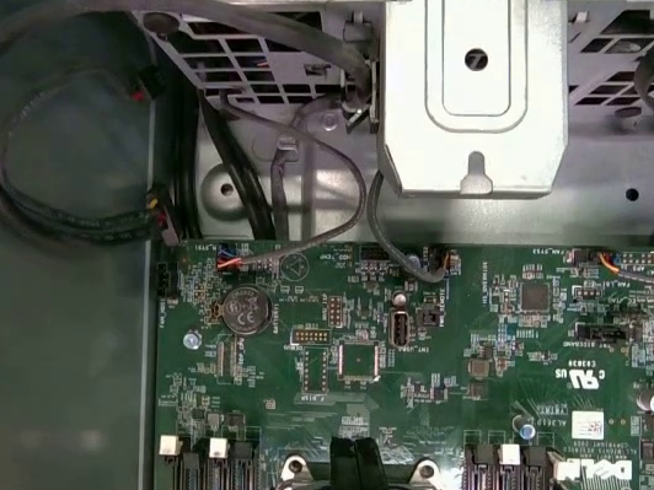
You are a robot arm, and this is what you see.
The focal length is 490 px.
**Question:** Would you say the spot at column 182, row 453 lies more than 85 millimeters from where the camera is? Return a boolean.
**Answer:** True

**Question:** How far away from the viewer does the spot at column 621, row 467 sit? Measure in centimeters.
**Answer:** That's 19.9 centimeters.

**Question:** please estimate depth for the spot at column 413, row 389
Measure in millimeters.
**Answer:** The depth is 206 millimeters.

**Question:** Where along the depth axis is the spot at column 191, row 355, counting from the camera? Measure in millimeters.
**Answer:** Depth: 212 millimeters.

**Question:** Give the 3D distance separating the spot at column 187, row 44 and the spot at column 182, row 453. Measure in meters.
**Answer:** My estimate is 0.157 meters.

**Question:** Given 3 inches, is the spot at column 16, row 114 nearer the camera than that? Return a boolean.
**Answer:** False

